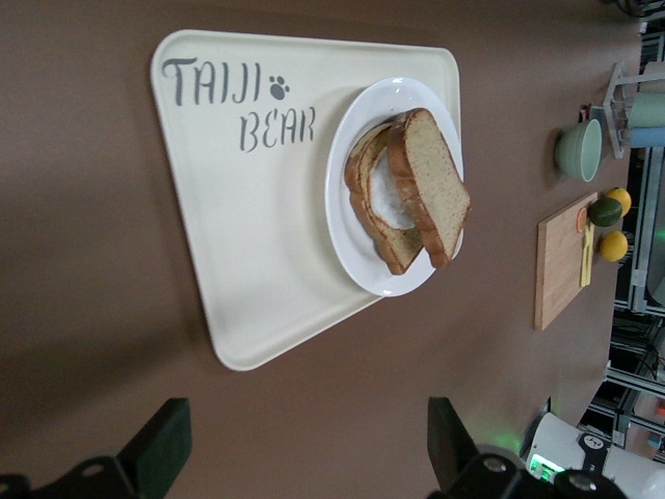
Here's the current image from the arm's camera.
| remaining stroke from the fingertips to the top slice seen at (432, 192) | 26 centimeters |
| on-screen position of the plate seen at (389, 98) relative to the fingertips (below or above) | above |
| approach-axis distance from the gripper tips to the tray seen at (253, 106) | 18 centimeters |
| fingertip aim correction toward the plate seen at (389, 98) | right: 7 centimeters, up: 20 centimeters |
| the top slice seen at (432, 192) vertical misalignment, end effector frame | up: 10 centimeters |
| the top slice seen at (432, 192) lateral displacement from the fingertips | right: 11 centimeters |
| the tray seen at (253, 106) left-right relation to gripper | left |
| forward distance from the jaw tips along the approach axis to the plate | 27 centimeters |
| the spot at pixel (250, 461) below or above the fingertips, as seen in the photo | below |
